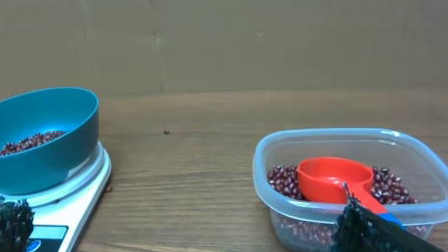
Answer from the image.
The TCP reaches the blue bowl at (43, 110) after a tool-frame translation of 20.4 cm left, 12.2 cm down and 32.7 cm forward.
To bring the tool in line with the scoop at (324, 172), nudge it right.
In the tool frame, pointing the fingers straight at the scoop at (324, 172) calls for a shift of 13.4 cm right and 11.8 cm down.
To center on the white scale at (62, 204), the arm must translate left.
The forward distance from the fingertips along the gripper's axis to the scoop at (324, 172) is 18.3 cm.
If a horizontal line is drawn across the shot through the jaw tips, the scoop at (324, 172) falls above it.
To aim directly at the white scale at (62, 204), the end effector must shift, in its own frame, down.
